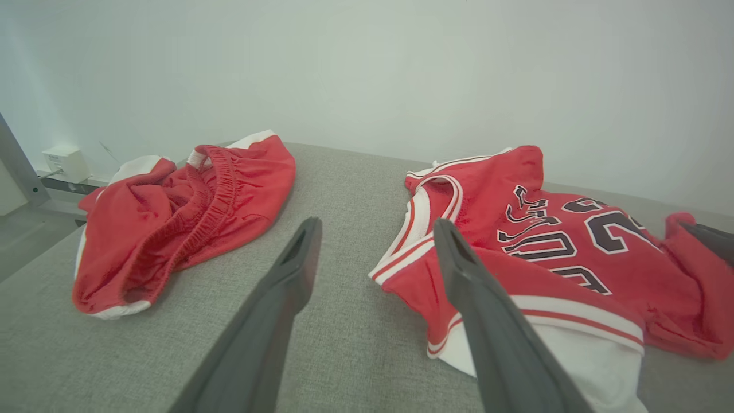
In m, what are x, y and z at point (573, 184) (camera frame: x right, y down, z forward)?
(0.465, -0.031, 0.616)

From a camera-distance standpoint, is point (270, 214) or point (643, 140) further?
point (643, 140)

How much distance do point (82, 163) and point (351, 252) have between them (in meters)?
0.968

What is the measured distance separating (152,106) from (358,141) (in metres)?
0.505

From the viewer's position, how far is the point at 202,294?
20.7 centimetres

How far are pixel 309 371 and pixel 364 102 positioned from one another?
1.696 ft

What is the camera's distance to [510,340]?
0.061 metres

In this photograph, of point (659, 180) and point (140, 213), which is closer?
point (140, 213)

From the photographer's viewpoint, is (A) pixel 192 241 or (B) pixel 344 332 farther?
(A) pixel 192 241

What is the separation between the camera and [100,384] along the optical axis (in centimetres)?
15.8

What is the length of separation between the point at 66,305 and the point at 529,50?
2.289 ft

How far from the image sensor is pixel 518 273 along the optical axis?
0.593 feet

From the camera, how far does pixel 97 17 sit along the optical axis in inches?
22.18

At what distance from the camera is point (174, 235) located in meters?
0.223

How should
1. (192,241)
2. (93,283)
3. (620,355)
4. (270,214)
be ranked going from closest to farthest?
1. (620,355)
2. (93,283)
3. (192,241)
4. (270,214)

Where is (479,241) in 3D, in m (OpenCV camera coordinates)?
(0.103, 0.039, 0.253)

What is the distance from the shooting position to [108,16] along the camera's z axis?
1.842ft

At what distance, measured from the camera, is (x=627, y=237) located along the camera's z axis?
0.231 metres

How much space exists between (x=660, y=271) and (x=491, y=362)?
26.3 cm

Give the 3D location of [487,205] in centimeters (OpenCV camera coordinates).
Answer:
(12.4, 0.8, 28.4)

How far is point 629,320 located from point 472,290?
17.7 cm

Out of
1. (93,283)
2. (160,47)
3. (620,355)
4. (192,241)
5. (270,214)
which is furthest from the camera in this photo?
(160,47)

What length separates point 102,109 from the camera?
2.228 ft
